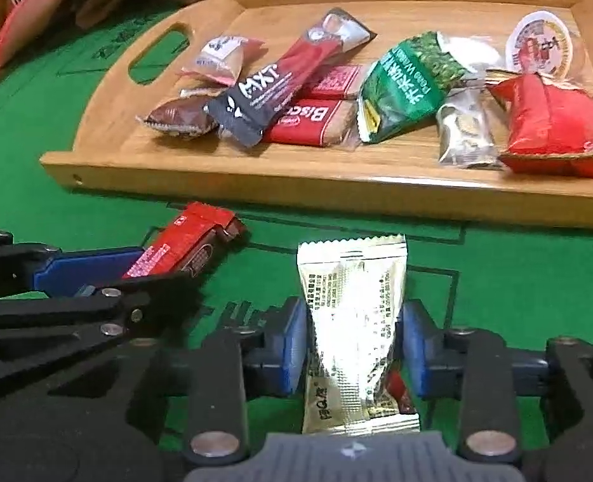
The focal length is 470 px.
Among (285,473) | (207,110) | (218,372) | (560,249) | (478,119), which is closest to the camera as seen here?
(285,473)

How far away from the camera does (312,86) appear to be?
273 millimetres

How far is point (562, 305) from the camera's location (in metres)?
0.167

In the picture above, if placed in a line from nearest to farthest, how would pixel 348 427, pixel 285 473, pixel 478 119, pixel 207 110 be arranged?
pixel 285 473
pixel 348 427
pixel 478 119
pixel 207 110

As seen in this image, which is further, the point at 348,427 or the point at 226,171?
the point at 226,171

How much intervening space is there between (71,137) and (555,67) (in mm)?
348

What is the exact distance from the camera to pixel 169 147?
279 mm

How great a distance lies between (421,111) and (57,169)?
223 mm

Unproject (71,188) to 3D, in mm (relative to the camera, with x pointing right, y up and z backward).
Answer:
(-154, 32, -295)

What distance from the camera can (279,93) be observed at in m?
0.259

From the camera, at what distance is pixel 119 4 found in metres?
0.518

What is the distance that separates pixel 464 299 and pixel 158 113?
200 millimetres

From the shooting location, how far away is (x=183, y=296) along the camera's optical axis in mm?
186

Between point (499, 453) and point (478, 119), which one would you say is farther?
point (478, 119)

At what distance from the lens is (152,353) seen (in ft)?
0.291

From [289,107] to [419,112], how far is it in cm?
7.5

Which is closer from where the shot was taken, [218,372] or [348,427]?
[218,372]

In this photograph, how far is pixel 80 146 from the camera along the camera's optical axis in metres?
0.275

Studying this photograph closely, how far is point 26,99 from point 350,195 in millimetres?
401

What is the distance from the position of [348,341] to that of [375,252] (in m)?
0.031

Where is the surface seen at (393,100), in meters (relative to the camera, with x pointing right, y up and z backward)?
(0.050, 0.073, -0.234)

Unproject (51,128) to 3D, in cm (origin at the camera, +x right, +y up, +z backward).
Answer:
(-21.7, 9.1, -36.6)

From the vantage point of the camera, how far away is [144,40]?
13.03 inches
